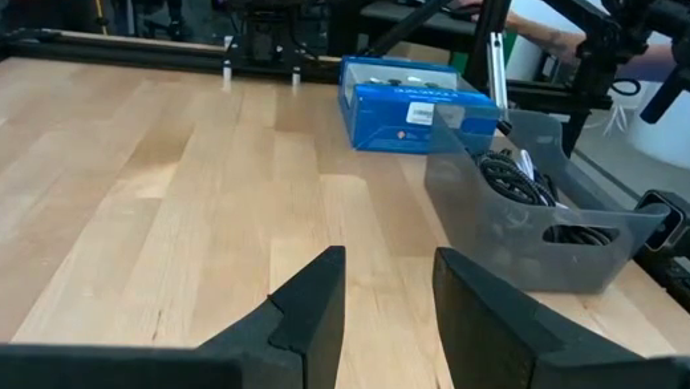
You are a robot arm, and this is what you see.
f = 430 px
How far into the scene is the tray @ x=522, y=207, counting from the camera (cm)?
29.2 centimetres
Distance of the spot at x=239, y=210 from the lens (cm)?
38.4 centimetres
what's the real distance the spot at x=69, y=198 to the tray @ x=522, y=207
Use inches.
14.3 inches
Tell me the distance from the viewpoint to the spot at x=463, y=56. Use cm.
105.2 centimetres
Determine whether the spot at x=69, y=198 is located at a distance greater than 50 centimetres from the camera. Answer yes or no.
no
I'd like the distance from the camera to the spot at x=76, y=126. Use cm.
47.5 centimetres
